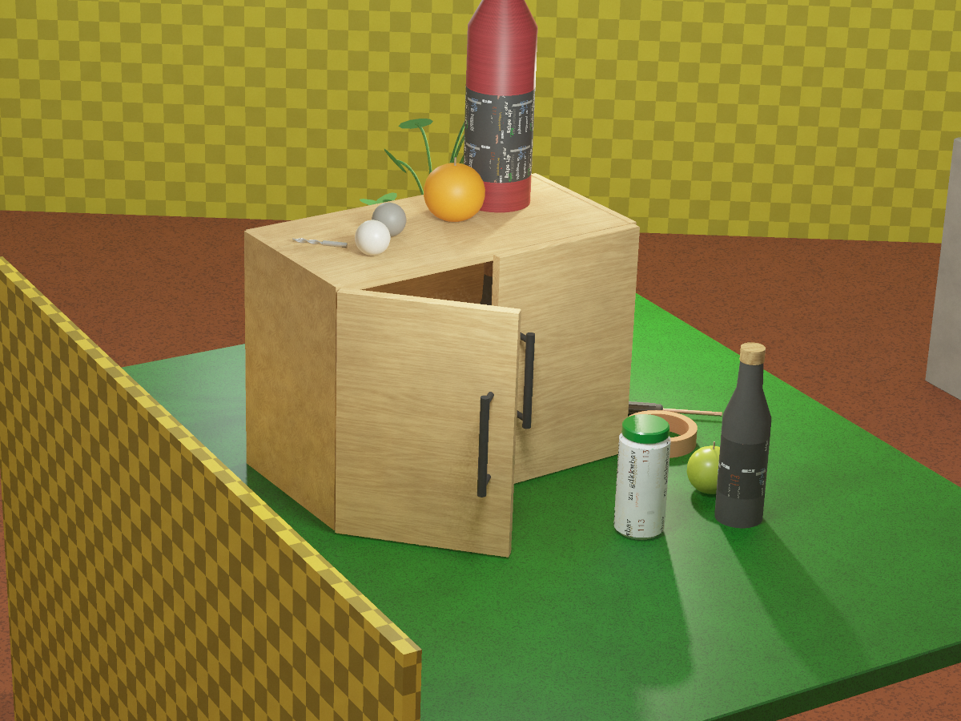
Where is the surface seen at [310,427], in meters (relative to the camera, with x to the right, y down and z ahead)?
(-0.208, 0.082, 2.807)

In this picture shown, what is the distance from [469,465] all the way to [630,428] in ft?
0.664

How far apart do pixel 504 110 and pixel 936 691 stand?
5.019 feet

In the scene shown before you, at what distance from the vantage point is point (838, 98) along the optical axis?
18.893 ft

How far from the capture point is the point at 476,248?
281.5 cm

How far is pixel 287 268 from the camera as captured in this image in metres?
2.771

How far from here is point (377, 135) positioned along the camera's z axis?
5.816m

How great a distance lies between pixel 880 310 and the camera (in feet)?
17.951

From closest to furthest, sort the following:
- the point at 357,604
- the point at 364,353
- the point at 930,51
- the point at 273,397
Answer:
the point at 357,604
the point at 364,353
the point at 273,397
the point at 930,51

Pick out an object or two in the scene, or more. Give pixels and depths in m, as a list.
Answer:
- bottle (744, 445): 2.805 m

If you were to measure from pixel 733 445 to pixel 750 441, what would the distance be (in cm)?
2.1

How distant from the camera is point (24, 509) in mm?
3147

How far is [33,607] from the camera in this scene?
3.194 meters

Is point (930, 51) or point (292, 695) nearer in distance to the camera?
point (292, 695)

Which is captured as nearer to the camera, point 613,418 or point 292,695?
point 292,695

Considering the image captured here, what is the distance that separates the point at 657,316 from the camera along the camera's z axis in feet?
11.398

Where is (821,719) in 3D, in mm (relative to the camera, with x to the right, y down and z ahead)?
(563, 594, 3803)

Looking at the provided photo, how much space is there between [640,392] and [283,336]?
0.619 metres
